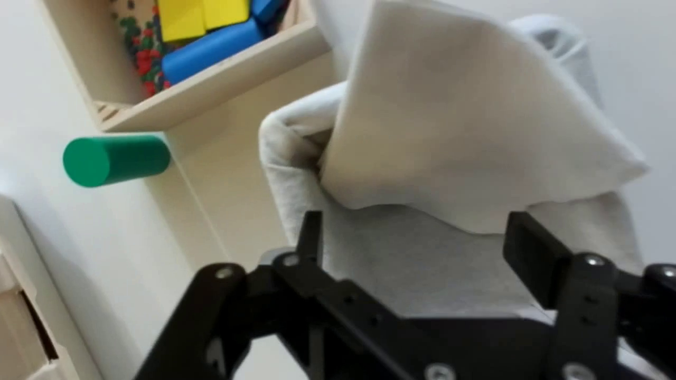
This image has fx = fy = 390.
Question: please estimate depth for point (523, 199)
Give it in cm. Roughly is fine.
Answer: 20 centimeters.

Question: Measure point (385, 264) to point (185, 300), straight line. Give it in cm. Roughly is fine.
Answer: 18 centimeters.

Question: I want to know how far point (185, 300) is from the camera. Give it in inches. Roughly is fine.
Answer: 4 inches.

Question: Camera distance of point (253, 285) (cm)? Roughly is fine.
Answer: 11 centimeters.

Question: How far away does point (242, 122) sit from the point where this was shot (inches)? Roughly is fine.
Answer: 11 inches.

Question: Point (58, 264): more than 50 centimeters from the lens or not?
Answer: No.

